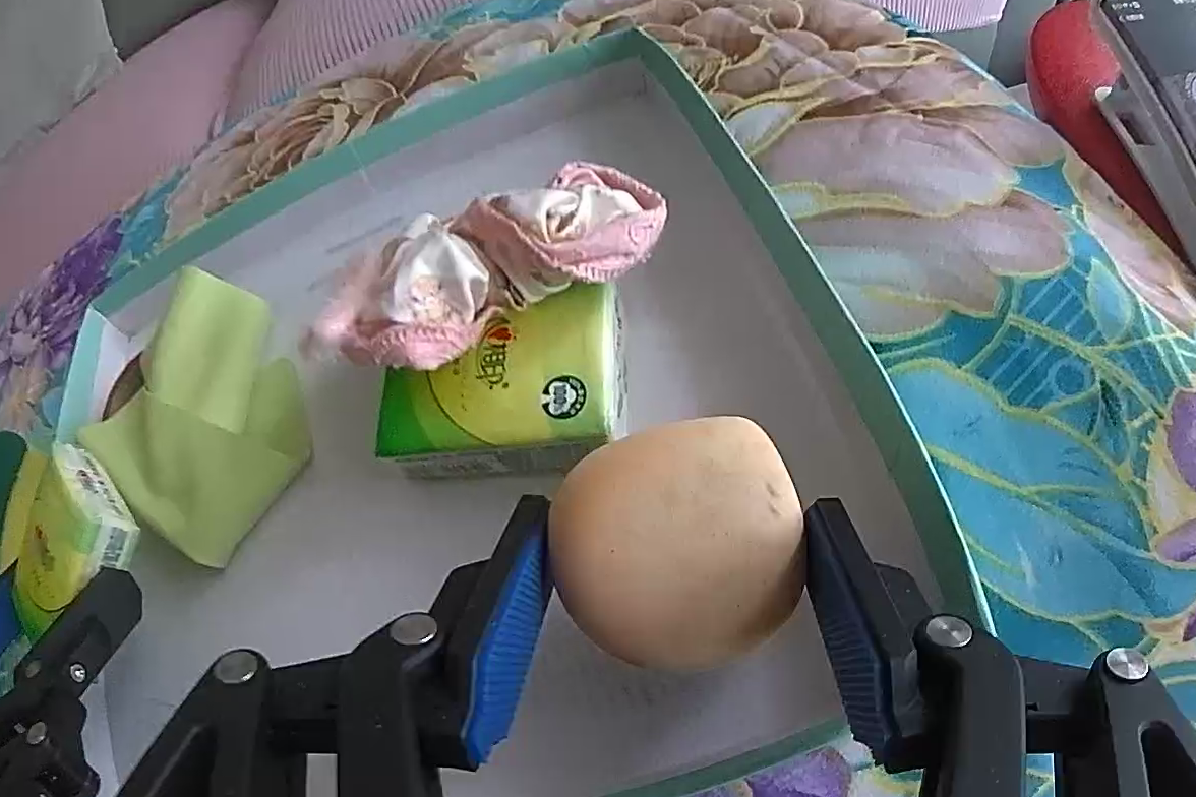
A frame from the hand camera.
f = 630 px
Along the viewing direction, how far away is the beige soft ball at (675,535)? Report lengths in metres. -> 0.103 metres.
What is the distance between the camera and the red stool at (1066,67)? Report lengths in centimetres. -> 24.4 centimetres.
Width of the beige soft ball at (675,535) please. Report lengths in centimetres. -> 4.5 centimetres.
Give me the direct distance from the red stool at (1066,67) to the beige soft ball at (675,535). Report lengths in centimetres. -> 29.5 centimetres.
